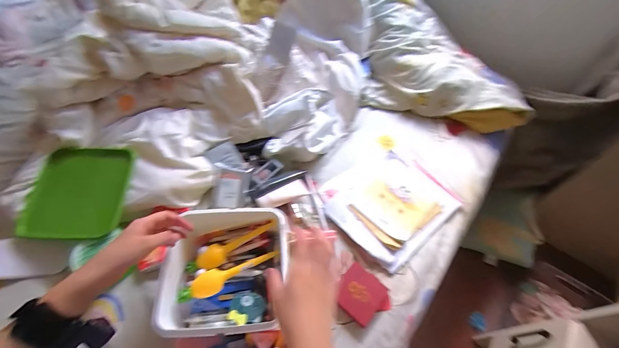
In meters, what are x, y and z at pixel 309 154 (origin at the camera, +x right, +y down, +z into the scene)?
(0.001, -0.049, 0.693)

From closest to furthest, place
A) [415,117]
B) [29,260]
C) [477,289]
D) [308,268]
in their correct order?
[308,268], [29,260], [415,117], [477,289]

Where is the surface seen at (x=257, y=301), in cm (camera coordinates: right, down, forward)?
(-9.2, 22.6, 48.5)

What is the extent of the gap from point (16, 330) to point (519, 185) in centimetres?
143.6

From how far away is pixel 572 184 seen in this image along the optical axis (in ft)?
3.341

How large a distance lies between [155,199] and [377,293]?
18.94 inches

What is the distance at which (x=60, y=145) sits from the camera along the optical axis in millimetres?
584

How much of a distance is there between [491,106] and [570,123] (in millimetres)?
551

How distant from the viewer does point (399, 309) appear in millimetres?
532

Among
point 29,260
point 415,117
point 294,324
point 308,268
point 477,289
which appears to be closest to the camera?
point 294,324

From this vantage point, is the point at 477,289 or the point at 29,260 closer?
the point at 29,260

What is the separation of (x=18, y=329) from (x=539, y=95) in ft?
4.381

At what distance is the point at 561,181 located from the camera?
1.009m

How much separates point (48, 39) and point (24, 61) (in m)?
0.108

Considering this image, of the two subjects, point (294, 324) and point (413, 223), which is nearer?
point (294, 324)

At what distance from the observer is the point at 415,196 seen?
2.162ft

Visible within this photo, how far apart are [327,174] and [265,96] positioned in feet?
0.859

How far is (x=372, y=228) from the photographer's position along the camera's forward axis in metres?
0.598

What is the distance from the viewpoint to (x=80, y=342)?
323mm

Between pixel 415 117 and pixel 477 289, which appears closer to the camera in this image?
pixel 415 117

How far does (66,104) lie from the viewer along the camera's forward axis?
0.602m

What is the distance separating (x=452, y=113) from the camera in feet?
2.627

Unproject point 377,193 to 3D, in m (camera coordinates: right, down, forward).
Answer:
(0.162, 0.047, 0.654)
